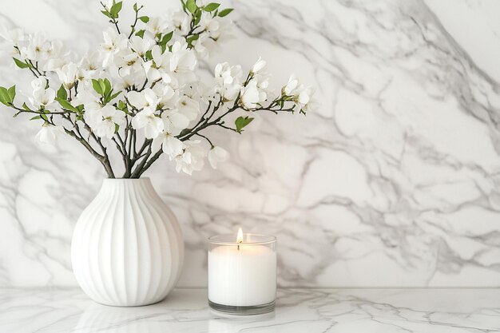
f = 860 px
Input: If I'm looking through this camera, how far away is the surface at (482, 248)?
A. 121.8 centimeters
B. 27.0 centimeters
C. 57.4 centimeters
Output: A
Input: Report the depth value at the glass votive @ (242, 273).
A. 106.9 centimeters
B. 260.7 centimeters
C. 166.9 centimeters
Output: A
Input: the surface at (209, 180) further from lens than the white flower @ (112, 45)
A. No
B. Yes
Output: B
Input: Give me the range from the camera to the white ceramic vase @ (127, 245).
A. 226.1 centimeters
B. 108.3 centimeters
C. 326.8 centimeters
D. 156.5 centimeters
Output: B
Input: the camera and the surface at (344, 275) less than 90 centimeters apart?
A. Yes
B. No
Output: B
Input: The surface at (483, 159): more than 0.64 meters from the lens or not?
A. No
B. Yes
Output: B
